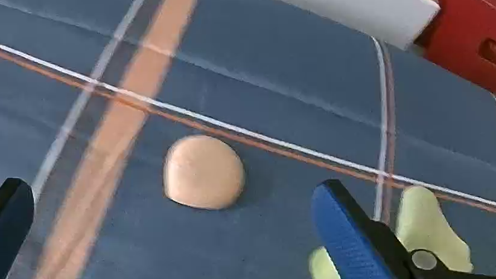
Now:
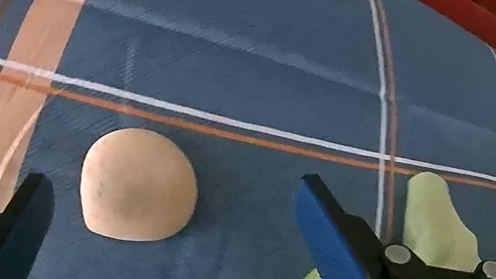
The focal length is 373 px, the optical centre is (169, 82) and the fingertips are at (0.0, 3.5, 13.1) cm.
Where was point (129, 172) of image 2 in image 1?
[200, 162]
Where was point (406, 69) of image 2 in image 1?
[406, 111]
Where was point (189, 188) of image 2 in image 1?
[239, 179]
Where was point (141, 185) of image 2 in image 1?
[207, 170]
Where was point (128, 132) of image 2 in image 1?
[200, 139]
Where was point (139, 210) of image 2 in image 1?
[204, 189]
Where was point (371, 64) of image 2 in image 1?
[376, 106]
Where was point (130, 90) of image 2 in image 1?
[202, 114]
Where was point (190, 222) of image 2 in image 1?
[238, 201]
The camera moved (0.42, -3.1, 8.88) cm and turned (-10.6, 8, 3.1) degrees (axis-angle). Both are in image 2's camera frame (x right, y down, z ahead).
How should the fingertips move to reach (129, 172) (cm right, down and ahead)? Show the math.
In image 1: (200, 162)
Lens distortion: small
Corrected for the turn = (200, 162) rotated by (10.6, -8, -3.1) degrees = (150, 91)
Disparity in y = 91 - 172 = -81 px
Pixels from centre = 91 - 82 = 9 px
Depth = (focal length * move down - pixels from centre * move ahead) / disparity = (373 * (-3.1) - 9 * 8.88) / (-81) = (-1156.3 - 79.92) / (-81) = -1236.22 / (-81) = 15.3 cm
Right of the camera = (x - centre x) * depth / focal length = (129 - 169) * 15.3 / 373 = -1.6 cm
Down from the camera = (y - centre y) * depth / focal length = (172 - 82) * 15.3 / 373 = 3.7 cm
From the fingertips = (right, down, depth) - fingertips = (-1.6, 3.7, 15.3) - (0.0, 3.5, 13.1) = (-1.6, 0.2, 2.2) cm
Would the fingertips close on that exact spot? no
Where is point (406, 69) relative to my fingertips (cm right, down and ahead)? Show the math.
In image 1: (406, 111)
Lens distortion: too large to triangulate
Depth by eye ≈ 22.9 cm
Right of the camera ≈ 17.0 cm
Down from the camera ≈ -0.9 cm
From the fingertips = (right, down, depth) - fingertips = (17.0, -0.9, 22.9) - (0.0, 3.5, 13.1) = (17.0, -4.4, 9.8) cm
Would the fingertips close on that exact spot? no
